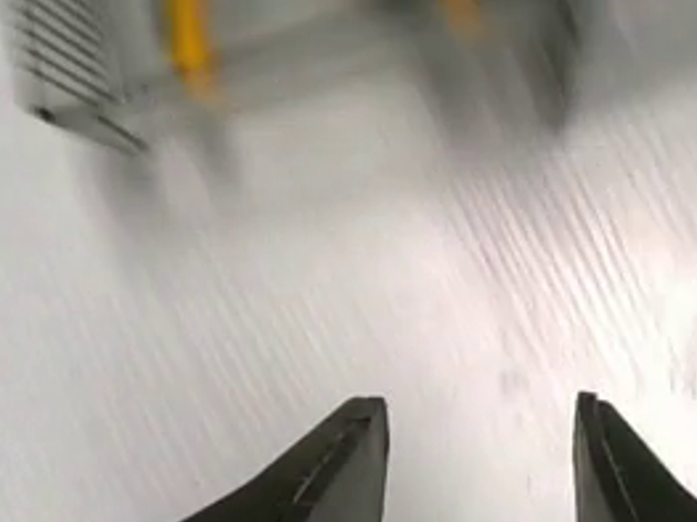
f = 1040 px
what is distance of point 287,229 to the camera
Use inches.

13.2 in

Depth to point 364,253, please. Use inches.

13.0 in

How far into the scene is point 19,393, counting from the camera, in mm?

340 mm

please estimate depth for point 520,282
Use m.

0.321 m

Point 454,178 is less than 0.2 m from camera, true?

no

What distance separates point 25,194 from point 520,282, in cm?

15.9 cm

